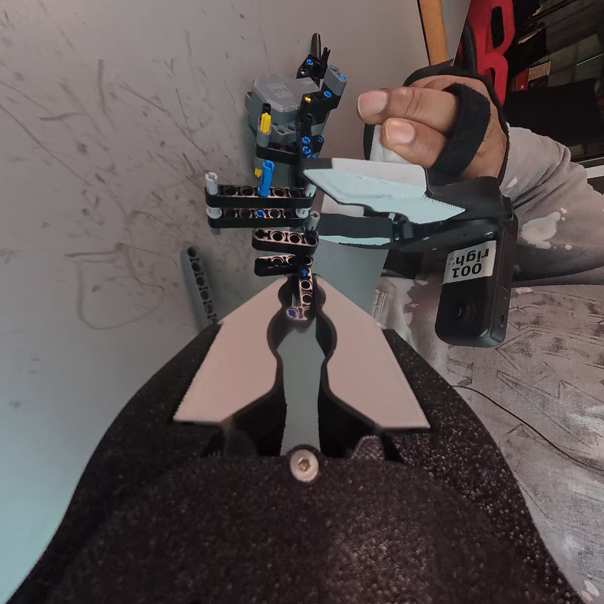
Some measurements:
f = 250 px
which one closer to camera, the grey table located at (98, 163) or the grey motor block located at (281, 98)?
grey table
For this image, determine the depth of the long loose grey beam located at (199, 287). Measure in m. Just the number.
0.139
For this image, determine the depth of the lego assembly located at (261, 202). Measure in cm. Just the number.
12.6
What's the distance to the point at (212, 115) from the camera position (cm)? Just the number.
15.3
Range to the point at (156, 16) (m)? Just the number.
0.129
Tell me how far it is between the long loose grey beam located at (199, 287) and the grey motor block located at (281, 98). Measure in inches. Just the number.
4.8
